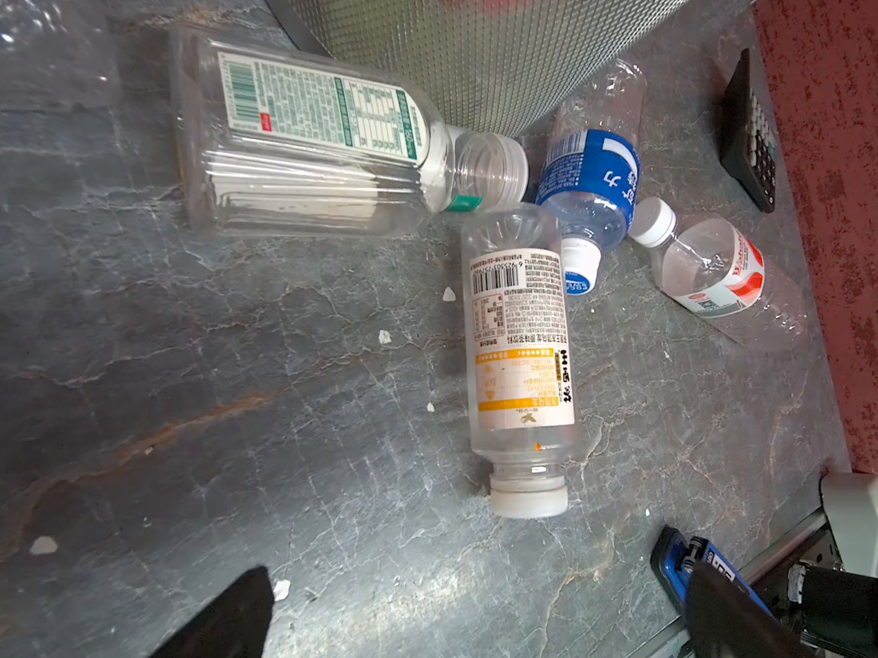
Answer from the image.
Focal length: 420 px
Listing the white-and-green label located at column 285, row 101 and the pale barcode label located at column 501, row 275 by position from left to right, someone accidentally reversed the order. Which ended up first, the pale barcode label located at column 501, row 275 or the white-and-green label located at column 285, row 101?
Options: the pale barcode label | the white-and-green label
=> the pale barcode label
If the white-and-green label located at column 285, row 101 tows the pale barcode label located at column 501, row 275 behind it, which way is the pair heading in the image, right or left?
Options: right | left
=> left
